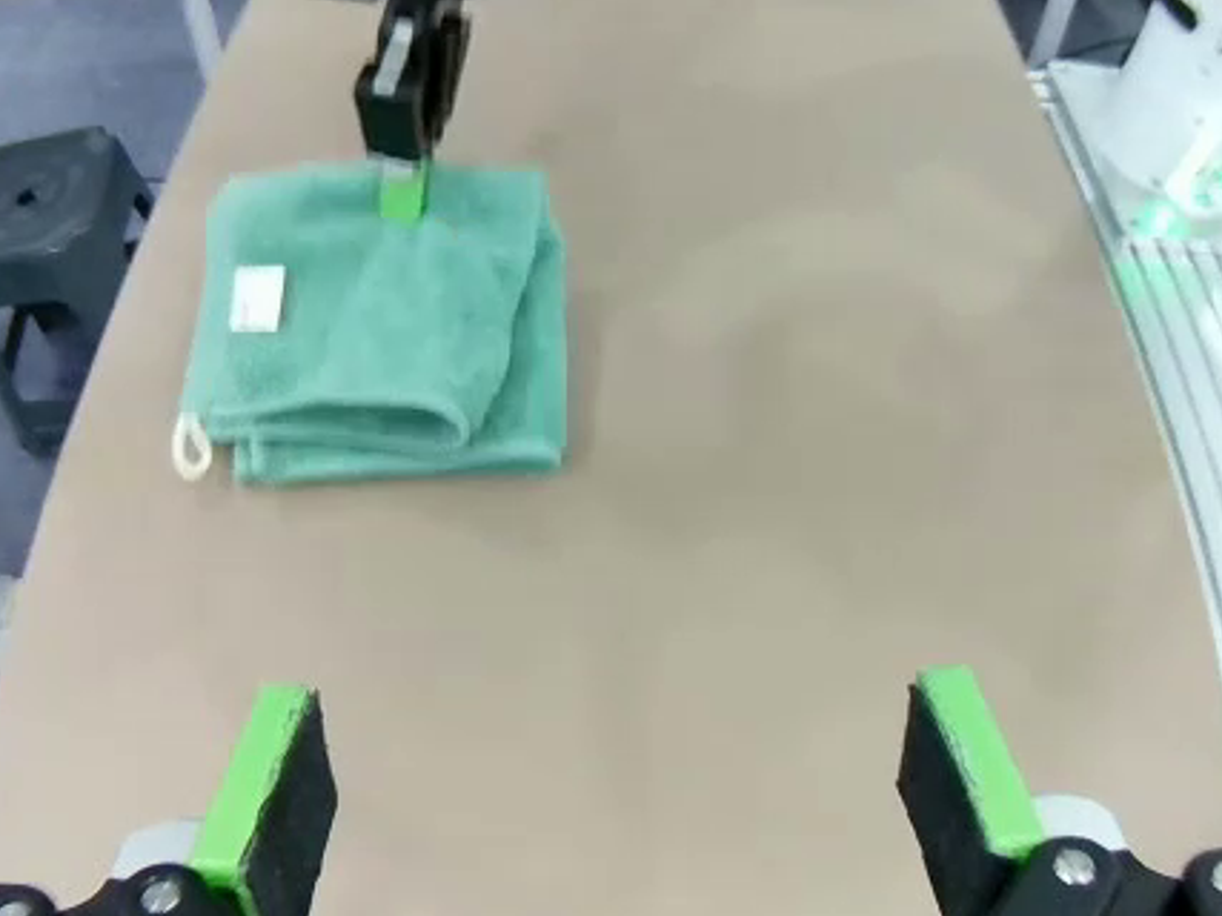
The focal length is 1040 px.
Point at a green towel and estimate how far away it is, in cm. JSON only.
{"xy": [410, 359], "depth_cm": 48.0}
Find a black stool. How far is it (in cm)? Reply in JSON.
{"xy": [35, 244], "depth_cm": 124.9}
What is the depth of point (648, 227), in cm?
60.4
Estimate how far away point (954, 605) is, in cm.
46.9
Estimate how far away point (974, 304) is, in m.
0.575
